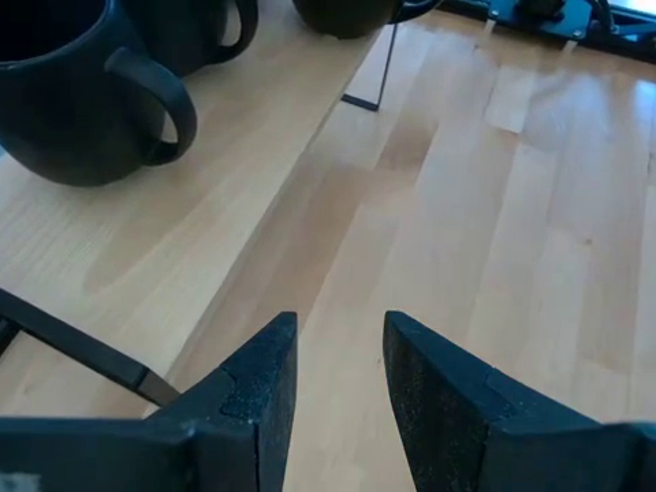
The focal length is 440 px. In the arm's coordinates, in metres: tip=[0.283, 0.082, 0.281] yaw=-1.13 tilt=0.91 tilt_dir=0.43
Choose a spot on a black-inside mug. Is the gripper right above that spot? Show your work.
Black-inside mug: pixel (63, 96)
Spot straight below the gripper: (307, 464)
Error right in the image: about -0.125 m
Error up in the image: about 0.138 m
Image right, in the arm's axes = (cos(yaw), sin(yaw)) = (cos(-1.13), sin(-1.13)) = (0.427, -0.904)
Image up, in the arm's axes = (-sin(yaw), cos(yaw)) = (0.904, 0.427)
Move = error right * image right + error up * image up = -0.125 * (0.427, -0.904) + 0.138 * (0.904, 0.427) = (0.071, 0.172) m
Target = tip + move = (0.283, 0.082) + (0.071, 0.172) = (0.354, 0.254) m
Length of the move = sqrt(0.071^2 + 0.172^2) = 0.186 m
Lined up (within 0.02 m)? 0.186 >= 0.02, so no
